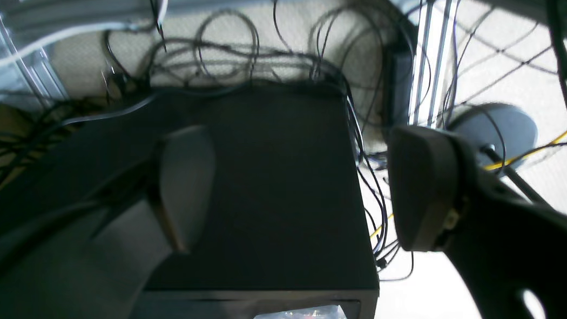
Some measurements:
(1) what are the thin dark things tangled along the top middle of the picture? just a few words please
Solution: black wires or cables
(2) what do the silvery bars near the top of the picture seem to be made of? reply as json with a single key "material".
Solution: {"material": "metal"}
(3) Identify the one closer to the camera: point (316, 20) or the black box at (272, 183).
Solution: The black box at (272, 183).
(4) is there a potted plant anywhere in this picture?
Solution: no, there's no potted plant in view.
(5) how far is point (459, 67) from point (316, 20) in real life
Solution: 320 mm.
